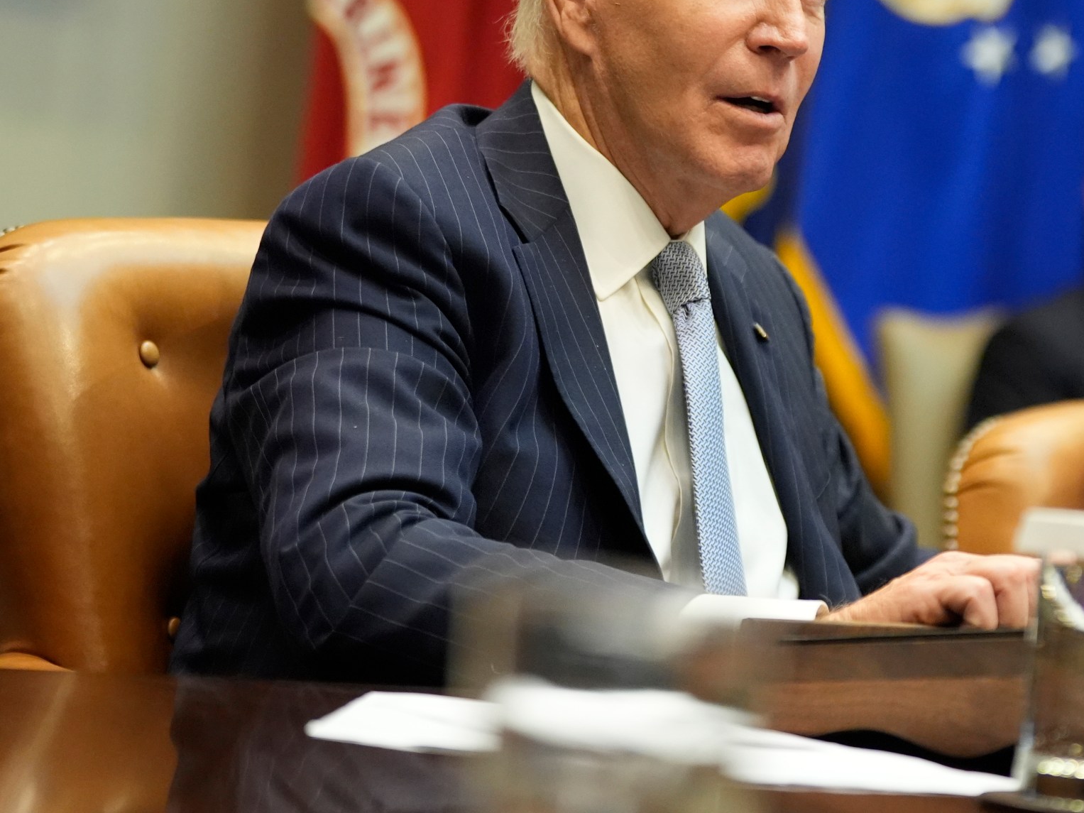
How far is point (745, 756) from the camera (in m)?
3.013
